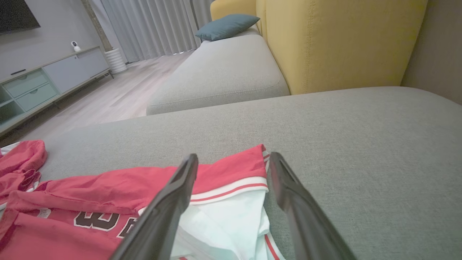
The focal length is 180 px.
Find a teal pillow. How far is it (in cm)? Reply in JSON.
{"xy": [225, 27], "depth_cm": 149.7}
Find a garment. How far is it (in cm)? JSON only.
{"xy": [53, 224], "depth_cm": 23.1}
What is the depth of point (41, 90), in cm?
180.9
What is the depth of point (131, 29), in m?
3.363
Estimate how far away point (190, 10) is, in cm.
312.9
